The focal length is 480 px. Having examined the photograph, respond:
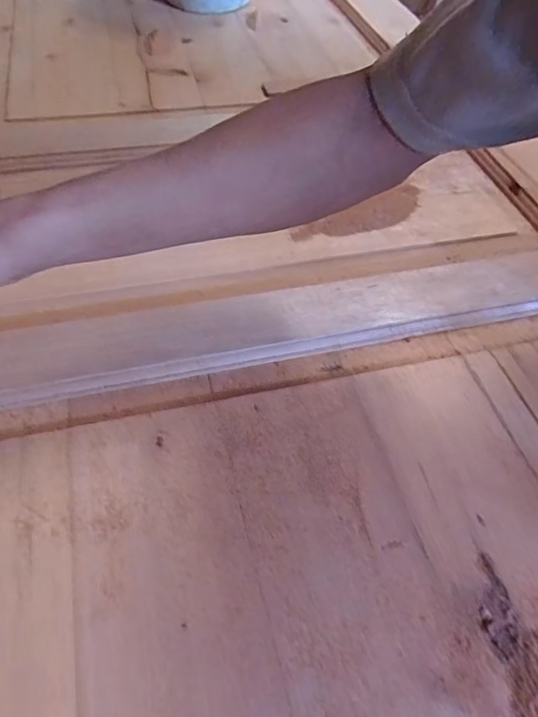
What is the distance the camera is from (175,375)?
1.266 feet

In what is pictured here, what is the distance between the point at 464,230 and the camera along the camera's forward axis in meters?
0.519

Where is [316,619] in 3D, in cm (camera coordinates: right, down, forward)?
(2.8, 15.7, 30.2)

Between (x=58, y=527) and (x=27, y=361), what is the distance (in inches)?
5.13

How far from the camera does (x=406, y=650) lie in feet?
0.978

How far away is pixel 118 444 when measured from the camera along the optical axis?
34.6cm

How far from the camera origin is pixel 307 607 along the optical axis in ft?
1.001

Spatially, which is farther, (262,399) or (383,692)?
(262,399)

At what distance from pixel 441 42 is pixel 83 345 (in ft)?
1.038

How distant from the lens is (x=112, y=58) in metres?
0.644

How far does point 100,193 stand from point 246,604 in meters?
0.256

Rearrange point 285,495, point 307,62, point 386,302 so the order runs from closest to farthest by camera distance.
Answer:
point 285,495 → point 386,302 → point 307,62

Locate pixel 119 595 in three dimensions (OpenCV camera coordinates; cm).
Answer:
(-9.1, 14.2, 29.3)

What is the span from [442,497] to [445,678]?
0.350 feet

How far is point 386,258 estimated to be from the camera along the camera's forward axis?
0.486 m

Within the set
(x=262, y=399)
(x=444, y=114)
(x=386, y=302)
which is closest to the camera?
(x=444, y=114)

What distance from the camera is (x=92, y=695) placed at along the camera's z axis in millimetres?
267

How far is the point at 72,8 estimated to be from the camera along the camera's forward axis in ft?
2.454

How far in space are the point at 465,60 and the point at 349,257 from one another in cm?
24.5

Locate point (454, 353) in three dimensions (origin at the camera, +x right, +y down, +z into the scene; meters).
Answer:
(0.163, -0.005, 0.432)

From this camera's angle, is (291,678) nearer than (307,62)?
Yes

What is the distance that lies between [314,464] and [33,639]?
0.204 m

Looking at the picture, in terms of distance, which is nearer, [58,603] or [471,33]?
[471,33]
